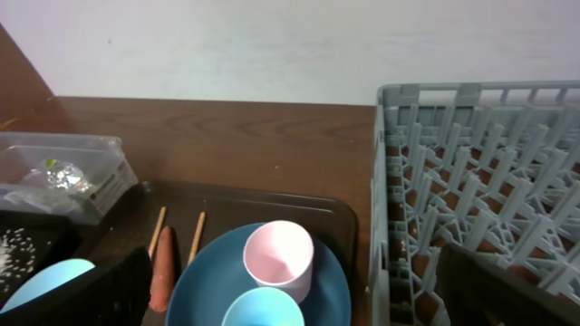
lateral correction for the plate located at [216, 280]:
left
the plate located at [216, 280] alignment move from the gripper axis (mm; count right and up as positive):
(-92, -221)
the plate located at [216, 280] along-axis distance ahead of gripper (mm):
204
